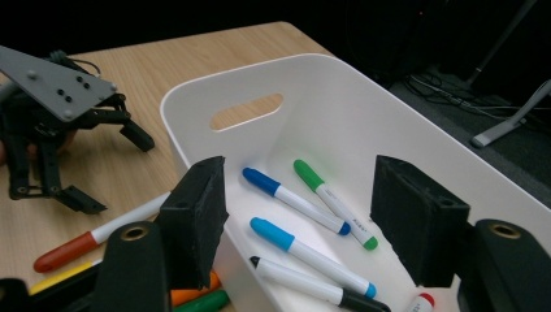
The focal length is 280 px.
Prompt: Is the white plastic bin @ (x=404, y=124) further back in the scene than the dark blue marker @ (x=295, y=200)?
Response: no

Prompt: Say which is nearer to the lens: point (x=528, y=178) or the green-capped marker @ (x=334, y=203).
Response: the green-capped marker @ (x=334, y=203)

Prompt: How far into the scene is point (x=445, y=159), counting from the camera in metres?
Response: 0.223 metres

